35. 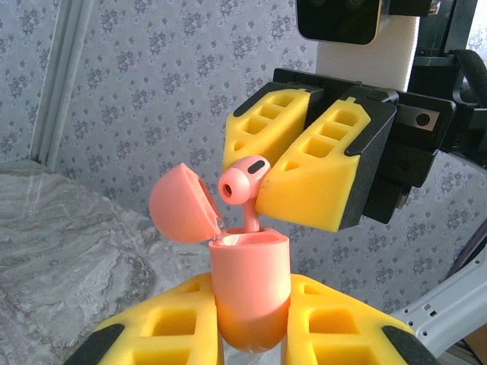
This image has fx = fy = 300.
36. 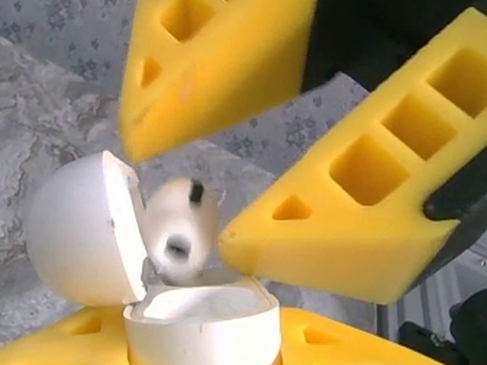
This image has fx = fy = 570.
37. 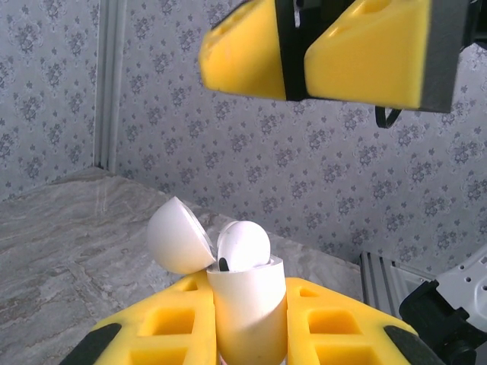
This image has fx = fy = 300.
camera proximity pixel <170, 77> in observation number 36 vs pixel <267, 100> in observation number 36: pixel <170, 77> in observation number 36
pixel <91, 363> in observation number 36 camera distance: 2.8 inches
